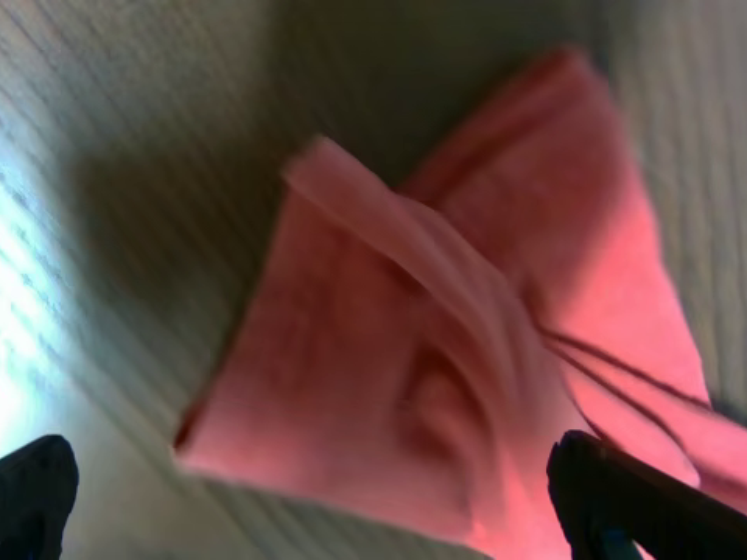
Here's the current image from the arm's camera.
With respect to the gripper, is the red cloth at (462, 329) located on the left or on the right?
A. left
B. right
B.
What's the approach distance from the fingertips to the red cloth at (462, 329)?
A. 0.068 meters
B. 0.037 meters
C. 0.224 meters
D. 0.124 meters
A.
